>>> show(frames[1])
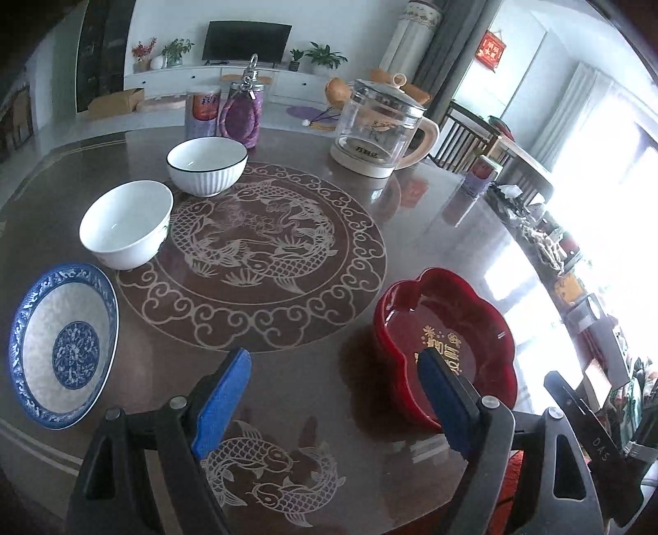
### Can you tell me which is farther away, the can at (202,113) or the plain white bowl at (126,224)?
the can

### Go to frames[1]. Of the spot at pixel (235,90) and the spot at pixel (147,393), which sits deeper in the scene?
the spot at pixel (235,90)

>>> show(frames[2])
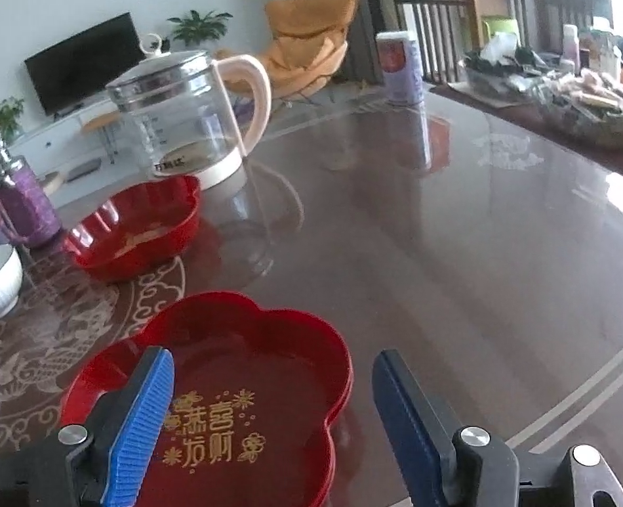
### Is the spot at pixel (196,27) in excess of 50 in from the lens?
yes

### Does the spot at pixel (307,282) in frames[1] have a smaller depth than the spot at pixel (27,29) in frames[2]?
yes

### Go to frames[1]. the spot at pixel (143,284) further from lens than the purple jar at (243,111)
no

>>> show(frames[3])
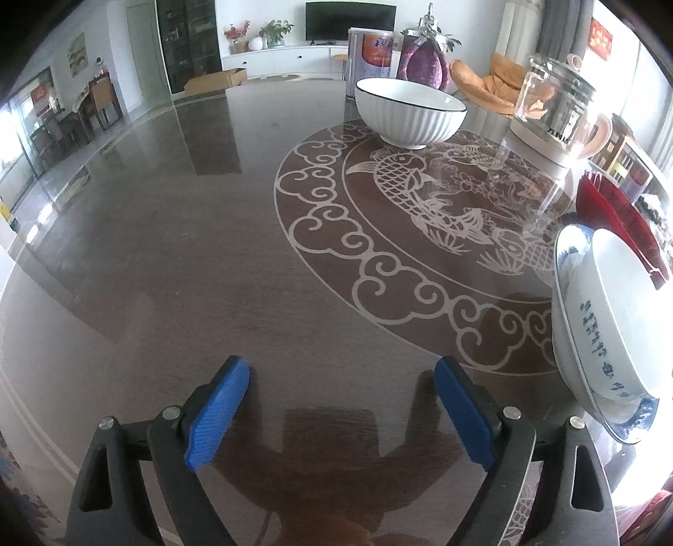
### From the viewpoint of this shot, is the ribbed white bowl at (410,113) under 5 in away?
no

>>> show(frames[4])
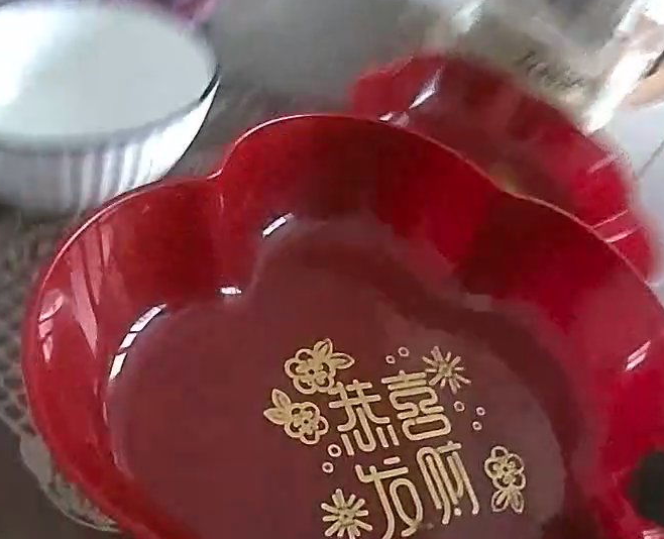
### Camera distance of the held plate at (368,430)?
6.4 in

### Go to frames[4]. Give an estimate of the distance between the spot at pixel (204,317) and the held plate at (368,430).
2.1 in

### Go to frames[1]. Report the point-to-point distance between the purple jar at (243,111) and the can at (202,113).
2.9 in

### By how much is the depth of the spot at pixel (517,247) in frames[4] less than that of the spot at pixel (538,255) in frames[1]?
16.9 in

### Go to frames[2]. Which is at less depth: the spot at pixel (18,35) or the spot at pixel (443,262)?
the spot at pixel (443,262)

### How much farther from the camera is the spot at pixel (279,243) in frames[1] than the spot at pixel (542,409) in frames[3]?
7.5 in

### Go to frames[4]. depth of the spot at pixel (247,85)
14.0 in

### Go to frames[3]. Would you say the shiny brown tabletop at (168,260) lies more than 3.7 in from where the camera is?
yes

